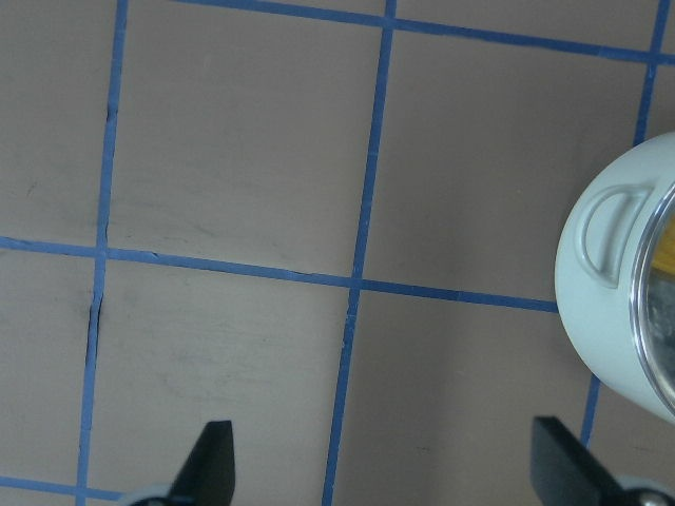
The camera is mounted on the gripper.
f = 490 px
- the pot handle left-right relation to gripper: Right.
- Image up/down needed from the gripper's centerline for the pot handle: Up.
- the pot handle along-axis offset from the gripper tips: 195 mm.
